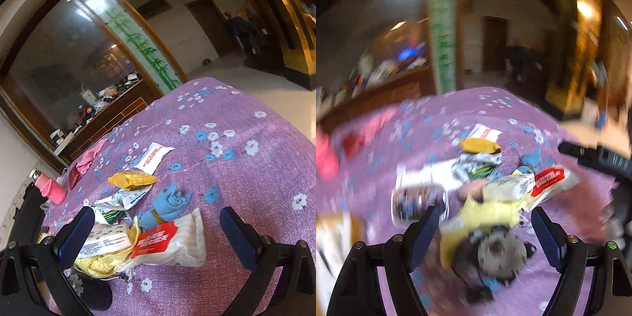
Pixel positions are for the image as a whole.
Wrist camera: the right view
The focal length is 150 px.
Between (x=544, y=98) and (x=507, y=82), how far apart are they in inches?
62.16

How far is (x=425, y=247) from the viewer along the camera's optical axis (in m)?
0.079

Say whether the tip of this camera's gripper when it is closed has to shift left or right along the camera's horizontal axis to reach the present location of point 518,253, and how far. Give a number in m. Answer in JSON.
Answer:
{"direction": "right", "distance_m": 0.041}

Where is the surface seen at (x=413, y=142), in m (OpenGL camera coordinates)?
(-0.164, 0.044, -0.381)

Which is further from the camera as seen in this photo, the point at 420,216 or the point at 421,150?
the point at 421,150

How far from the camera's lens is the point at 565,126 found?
6.377ft

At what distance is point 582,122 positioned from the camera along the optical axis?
195.2cm

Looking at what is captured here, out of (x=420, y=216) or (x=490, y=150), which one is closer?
(x=420, y=216)

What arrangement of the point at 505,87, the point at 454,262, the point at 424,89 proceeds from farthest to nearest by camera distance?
the point at 505,87
the point at 424,89
the point at 454,262

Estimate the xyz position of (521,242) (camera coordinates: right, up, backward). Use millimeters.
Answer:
(57, -101, -152)

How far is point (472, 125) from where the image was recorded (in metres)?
0.431

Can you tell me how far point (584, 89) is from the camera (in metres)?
1.559

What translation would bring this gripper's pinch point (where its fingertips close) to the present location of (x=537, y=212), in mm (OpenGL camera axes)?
(36, 3, 31)

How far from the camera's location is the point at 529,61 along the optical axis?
2.422 meters

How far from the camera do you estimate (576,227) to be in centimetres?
19.9

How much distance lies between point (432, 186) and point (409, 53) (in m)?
1.231

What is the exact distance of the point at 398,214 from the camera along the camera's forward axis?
0.679ft

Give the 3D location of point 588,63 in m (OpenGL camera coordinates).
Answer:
(1.497, 1.338, -1.264)

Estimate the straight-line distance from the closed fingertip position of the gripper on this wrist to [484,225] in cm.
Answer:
6.3

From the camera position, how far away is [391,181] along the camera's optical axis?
277mm

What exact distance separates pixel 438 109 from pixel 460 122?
142mm

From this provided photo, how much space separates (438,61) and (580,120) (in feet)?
7.455

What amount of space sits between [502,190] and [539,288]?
0.525ft

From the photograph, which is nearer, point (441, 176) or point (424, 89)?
point (441, 176)

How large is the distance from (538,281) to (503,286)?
53 mm

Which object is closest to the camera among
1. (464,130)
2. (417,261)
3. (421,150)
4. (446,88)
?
(417,261)

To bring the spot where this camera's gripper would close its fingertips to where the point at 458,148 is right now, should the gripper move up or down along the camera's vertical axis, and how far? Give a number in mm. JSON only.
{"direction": "up", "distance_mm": 64}
